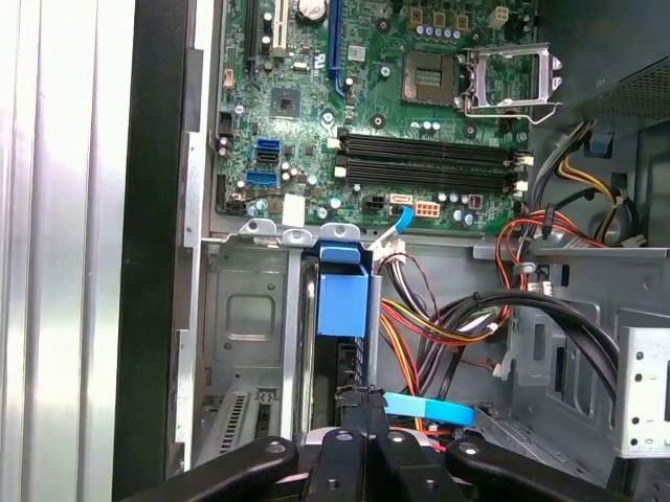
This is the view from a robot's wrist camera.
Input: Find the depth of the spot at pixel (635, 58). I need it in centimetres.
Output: 24.3 centimetres
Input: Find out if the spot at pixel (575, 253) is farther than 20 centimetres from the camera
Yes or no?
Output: Yes
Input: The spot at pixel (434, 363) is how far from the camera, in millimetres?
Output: 282 millimetres
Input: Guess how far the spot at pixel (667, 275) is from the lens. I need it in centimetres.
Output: 20.6 centimetres
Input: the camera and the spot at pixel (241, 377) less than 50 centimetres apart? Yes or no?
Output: Yes
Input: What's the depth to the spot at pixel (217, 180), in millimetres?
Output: 304 millimetres
